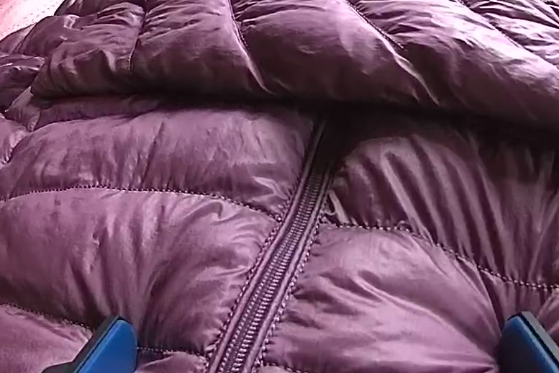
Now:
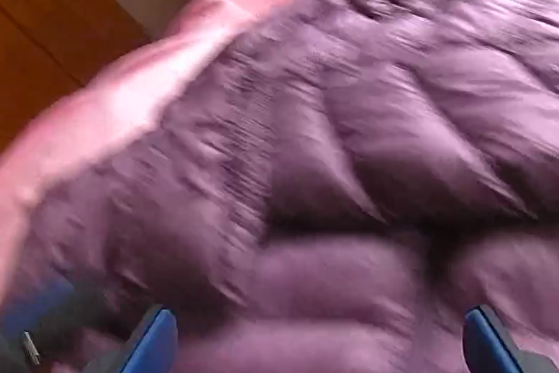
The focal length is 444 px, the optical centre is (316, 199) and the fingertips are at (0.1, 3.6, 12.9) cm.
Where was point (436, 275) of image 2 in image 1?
[324, 160]
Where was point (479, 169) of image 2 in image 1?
[391, 49]
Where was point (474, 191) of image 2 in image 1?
[383, 69]
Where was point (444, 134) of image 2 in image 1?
[359, 16]
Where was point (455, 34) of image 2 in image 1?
out of view
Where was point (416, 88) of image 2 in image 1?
out of view
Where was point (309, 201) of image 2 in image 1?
[197, 66]
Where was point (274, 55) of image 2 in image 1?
out of view
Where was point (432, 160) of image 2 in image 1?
[342, 34]
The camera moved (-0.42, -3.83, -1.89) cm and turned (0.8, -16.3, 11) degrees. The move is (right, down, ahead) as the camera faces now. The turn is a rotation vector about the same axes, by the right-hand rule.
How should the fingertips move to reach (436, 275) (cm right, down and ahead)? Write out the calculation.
In image 1: (324, 160)
Lens distortion: small
Without the rotation = (324, 160) rotated by (-0.8, 16.3, -11) degrees = (446, 151)
Parallax in y = 151 - 275 = -124 px
Pixels from centre = 151 - 199 = -48 px
Depth = (focal length * move down - pixels from centre * move ahead) / parallax = (444 * (-3.83) - (-48) * (-1.89)) / (-124) = (-1700.52 - 90.72) / (-124) = -1791.24 / (-124) = 14.4 cm
Right of the camera ≈ 4.0 cm
Down from the camera ≈ 2.6 cm
Offset = (right, down, depth) - fingertips = (4.0, 2.6, 14.4) - (0.1, 3.6, 12.9) = (3.9, -1.0, 1.5) cm
Between the fingers? no
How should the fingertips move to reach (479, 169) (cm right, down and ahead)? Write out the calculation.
In image 1: (391, 49)
Lens distortion: small
Without the rotation = (391, 49) rotated by (-0.8, 16.3, -11) degrees = (496, 18)
Parallax in y = 18 - 169 = -151 px
Pixels from centre = 18 - 199 = -181 px
Depth = (focal length * move down - pixels from centre * move ahead) / parallax = (444 * (-3.83) - (-181) * (-1.89)) / (-151) = (-1700.52 - 342.09) / (-151) = -2042.61 / (-151) = 13.5 cm
Right of the camera ≈ 5.2 cm
Down from the camera ≈ -0.9 cm
Offset = (right, down, depth) - fingertips = (5.2, -0.9, 13.5) - (0.1, 3.6, 12.9) = (5.1, -4.5, 0.6) cm
Between the fingers? no
